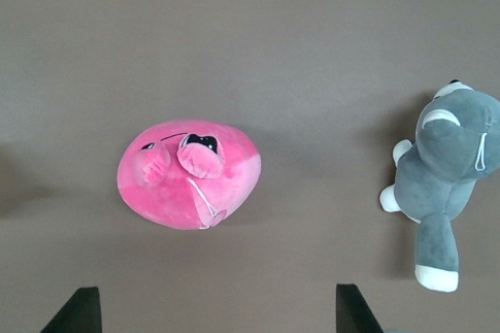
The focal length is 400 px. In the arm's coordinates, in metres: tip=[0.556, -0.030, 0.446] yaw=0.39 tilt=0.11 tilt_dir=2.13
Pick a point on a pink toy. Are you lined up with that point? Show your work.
Pink toy: pixel (188, 171)
Where the gripper would land: (238, 191)
Error right in the picture ≈ -0.055 m
Error up in the picture ≈ 0.029 m
Picture right, in the arm's axes = (cos(yaw), sin(yaw)) = (cos(0.39), sin(0.39)) = (0.925, 0.380)
Picture up, in the arm's axes = (-sin(yaw), cos(yaw)) = (-0.380, 0.925)
Move = error right · picture right + error up · picture up = -0.055 · (0.925, 0.380) + 0.029 · (-0.380, 0.925) = (-0.062, 0.006) m
Goal = tip + move = (0.556, -0.030) + (-0.062, 0.006) = (0.494, -0.024) m
Length of the move = √((-0.062)² + 0.006²) = 0.062 m
Lined up (within 0.02 m)? 0.062 ≥ 0.02, so no
